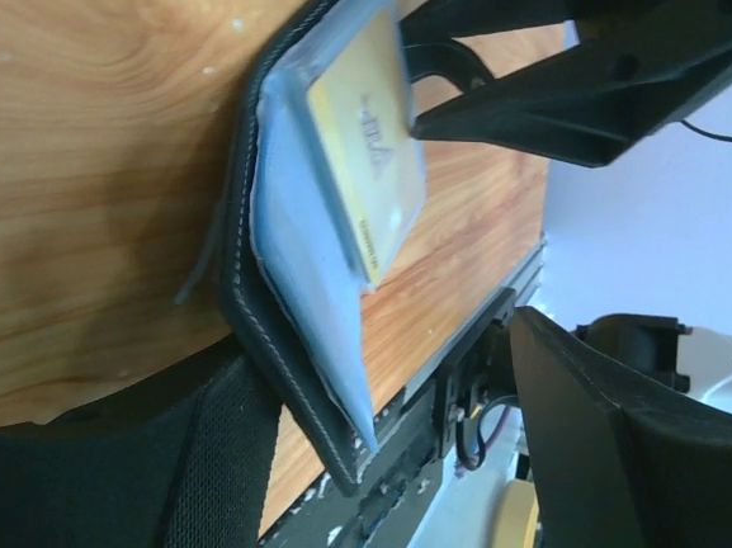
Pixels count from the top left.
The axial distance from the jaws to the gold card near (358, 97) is 67 mm.
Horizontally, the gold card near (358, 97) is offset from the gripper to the left.
